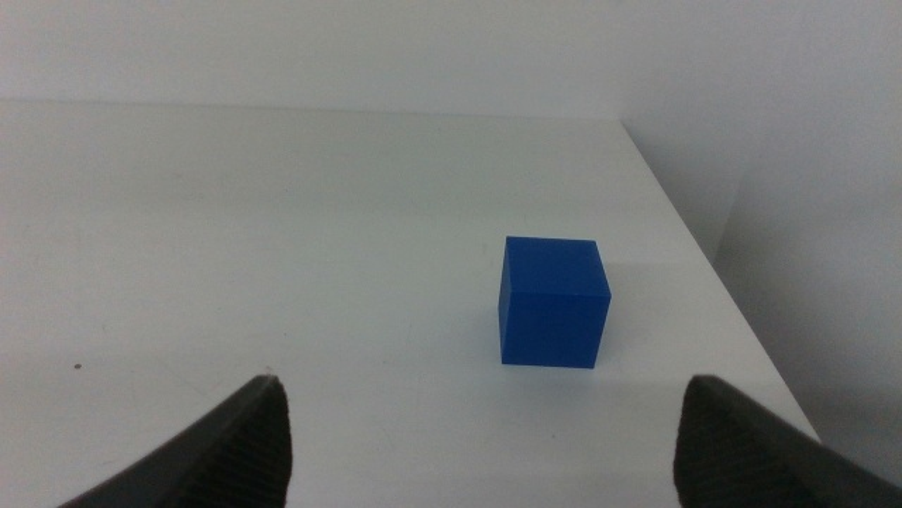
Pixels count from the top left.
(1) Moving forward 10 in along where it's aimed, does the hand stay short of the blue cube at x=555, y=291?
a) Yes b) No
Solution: b
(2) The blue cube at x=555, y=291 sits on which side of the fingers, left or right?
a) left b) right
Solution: b
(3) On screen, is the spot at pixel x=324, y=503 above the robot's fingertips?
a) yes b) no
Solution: b
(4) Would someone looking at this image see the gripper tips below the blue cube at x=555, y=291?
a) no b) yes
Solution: b
